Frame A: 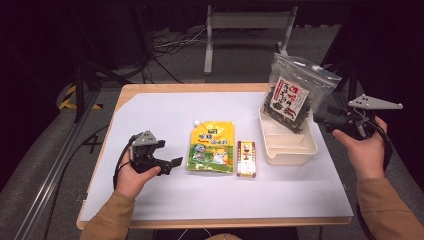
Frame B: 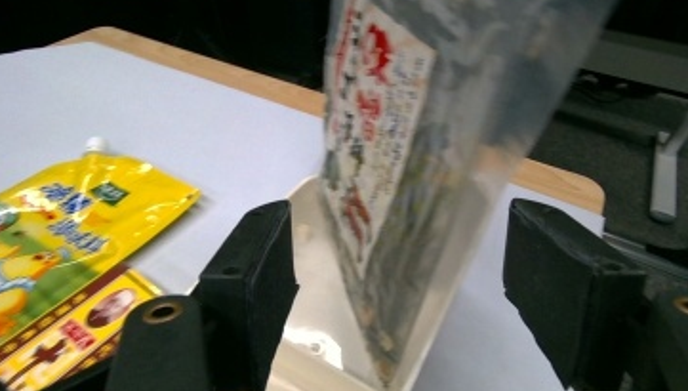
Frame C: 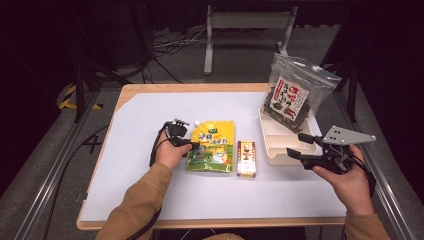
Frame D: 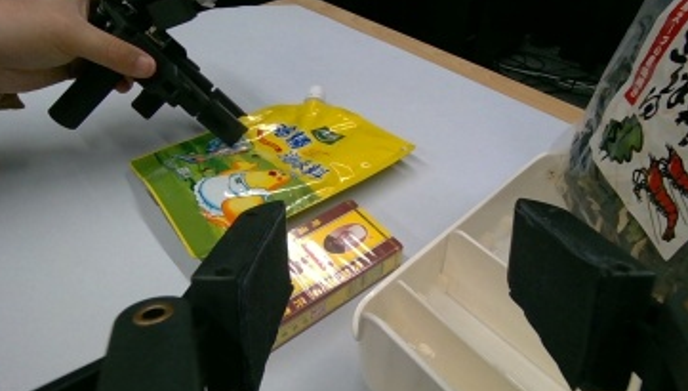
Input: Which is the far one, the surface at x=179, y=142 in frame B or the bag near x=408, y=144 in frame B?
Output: The surface at x=179, y=142 in frame B
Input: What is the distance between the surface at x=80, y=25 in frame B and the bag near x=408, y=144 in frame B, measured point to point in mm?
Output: Approximately 1425 mm
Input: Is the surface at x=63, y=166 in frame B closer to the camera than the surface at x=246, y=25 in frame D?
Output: Yes
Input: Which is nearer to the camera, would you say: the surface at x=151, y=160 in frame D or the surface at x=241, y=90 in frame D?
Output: The surface at x=151, y=160 in frame D
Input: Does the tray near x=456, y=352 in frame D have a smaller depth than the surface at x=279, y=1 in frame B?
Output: Yes
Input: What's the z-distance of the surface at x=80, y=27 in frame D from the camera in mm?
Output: Approximately 298 mm
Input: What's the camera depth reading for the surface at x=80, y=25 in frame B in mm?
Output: Approximately 1245 mm
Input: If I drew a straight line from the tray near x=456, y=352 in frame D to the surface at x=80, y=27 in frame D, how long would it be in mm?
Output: Approximately 322 mm
